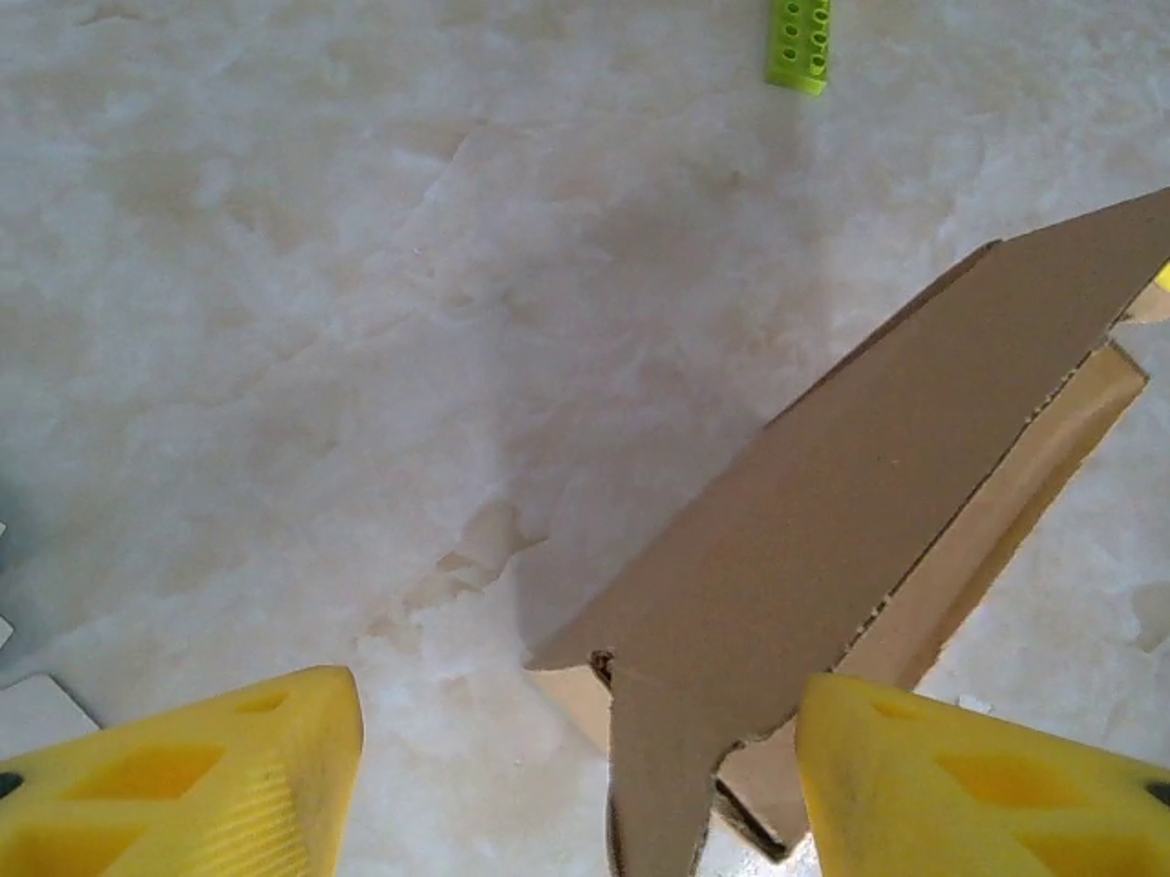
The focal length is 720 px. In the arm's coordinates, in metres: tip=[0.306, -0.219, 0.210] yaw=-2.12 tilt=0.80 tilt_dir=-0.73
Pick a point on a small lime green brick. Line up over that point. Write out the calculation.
Small lime green brick: at (797, 37)
Where the gripper would land: (487, 695)
Error right in the image ≈ 0.150 m
Error up in the image ≈ 0.333 m
Image right, in the arm's axes = (cos(yaw), sin(yaw)) = (cos(-2.12), sin(-2.12)) = (-0.522, -0.853)
Image up, in the arm's axes = (-sin(yaw), cos(yaw)) = (0.853, -0.522)
Move = error right * image right + error up * image up = 0.150 * (-0.522, -0.853) + 0.333 * (0.853, -0.522) = (0.206, -0.302) m
Goal = tip + move = (0.306, -0.219) + (0.206, -0.302) = (0.512, -0.521) m
Length of the move = sqrt(0.206^2 + (-0.302)^2) = 0.366 m
Already lined up (within 0.02 m)? 0.366 >= 0.02, so no
